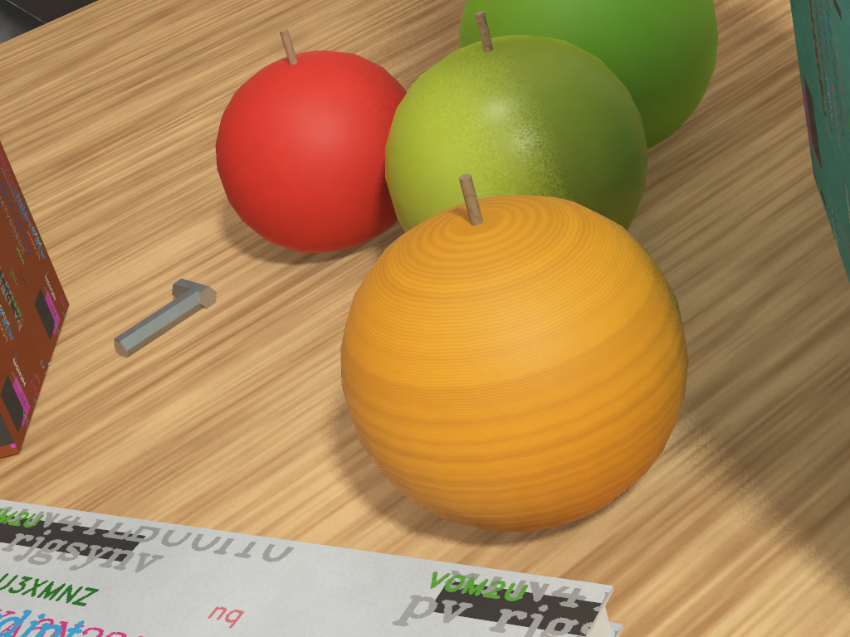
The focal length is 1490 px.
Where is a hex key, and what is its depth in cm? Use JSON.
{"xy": [166, 316], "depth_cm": 43.4}
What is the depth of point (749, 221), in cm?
40.6
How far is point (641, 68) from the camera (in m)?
0.418
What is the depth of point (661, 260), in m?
0.399
